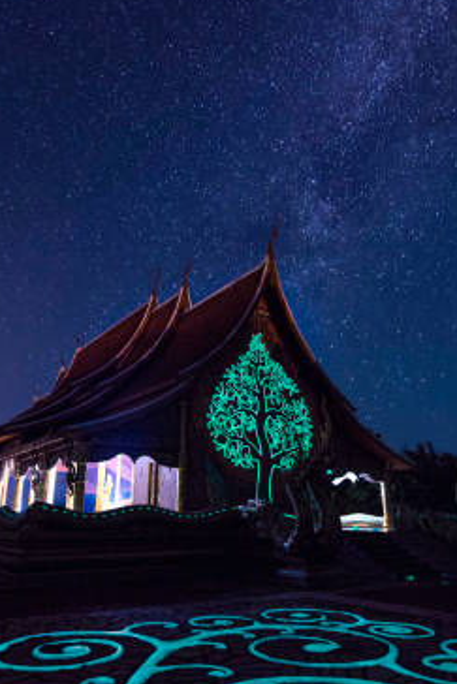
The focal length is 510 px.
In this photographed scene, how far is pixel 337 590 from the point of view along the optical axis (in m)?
6.25

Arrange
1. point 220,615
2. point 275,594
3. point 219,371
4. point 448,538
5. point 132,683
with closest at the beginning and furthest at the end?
point 132,683
point 220,615
point 275,594
point 448,538
point 219,371

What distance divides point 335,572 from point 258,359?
7.21m

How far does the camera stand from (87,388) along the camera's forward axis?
1435 centimetres

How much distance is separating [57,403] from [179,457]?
4.36m

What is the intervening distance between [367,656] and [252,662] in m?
0.72

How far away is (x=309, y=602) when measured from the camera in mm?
5209

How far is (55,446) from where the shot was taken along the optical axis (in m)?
12.6

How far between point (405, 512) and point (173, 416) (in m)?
6.76

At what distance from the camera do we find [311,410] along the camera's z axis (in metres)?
14.0

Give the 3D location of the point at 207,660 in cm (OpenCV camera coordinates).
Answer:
(-12, 187, 294)

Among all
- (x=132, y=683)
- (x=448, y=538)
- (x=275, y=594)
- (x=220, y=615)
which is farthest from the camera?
(x=448, y=538)

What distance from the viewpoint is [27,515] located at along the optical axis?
6.34 metres

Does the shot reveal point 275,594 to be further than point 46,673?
Yes

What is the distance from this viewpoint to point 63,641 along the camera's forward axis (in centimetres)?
339

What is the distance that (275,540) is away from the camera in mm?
7998

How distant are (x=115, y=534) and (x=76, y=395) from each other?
307 inches

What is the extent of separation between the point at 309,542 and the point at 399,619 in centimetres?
251

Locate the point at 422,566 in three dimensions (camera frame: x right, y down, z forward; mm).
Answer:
(3224, 3815, 8584)

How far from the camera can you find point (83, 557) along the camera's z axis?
642cm

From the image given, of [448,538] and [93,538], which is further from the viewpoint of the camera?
[448,538]

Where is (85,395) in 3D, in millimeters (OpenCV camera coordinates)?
(-3793, 1510, 13461)

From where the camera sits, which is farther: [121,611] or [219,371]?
[219,371]
